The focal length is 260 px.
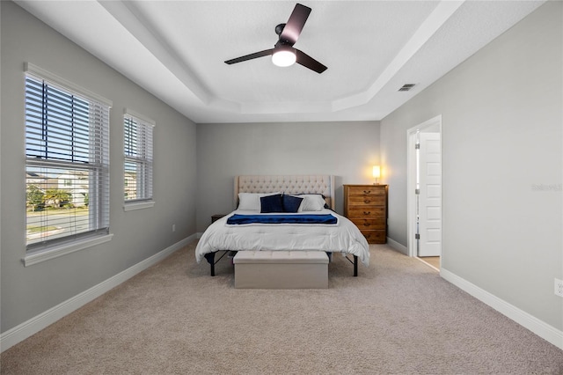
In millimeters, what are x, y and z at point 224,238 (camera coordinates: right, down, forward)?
(-718, 651, 3246)

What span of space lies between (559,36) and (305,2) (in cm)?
189

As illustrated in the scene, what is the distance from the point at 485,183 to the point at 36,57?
415 centimetres

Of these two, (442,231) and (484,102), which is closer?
(484,102)

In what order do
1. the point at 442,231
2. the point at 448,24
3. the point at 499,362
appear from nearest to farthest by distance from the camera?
the point at 499,362 < the point at 448,24 < the point at 442,231

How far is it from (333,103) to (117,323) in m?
4.44

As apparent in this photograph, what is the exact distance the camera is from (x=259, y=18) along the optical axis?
2365mm

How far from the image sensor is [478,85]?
2629 millimetres

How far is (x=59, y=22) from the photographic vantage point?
211cm

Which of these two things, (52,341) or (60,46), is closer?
(52,341)

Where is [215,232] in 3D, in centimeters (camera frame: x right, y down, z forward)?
(-84, 58, 329)

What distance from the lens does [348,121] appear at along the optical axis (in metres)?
5.49

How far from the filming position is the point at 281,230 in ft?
10.8

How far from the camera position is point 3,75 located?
1.81 metres

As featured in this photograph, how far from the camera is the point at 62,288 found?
90.7 inches

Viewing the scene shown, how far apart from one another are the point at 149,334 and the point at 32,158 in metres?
1.68

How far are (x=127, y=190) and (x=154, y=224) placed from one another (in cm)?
77

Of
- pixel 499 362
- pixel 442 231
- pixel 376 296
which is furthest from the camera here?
pixel 442 231

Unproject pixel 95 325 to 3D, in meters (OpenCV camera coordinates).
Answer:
(-1.57, 1.16, 2.16)

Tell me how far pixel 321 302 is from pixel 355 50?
9.16ft

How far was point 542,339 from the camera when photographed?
6.40 ft

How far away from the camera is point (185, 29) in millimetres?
2525

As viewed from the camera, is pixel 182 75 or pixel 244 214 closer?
pixel 182 75
